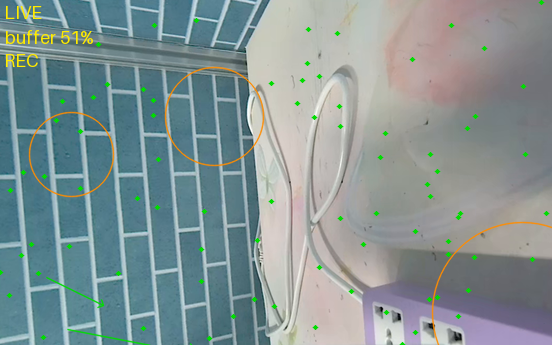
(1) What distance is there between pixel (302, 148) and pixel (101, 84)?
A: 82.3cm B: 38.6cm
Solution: B
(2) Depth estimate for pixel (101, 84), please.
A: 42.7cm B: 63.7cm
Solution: B
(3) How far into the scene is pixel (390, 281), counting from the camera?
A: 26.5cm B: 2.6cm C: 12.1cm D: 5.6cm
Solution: A
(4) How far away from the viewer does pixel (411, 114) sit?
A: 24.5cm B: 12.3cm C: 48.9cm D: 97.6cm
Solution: A
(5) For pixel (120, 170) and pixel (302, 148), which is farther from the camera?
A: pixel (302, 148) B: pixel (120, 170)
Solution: B
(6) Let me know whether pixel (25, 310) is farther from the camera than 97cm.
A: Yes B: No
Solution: B
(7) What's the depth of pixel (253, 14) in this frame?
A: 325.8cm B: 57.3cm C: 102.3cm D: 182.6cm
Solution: B
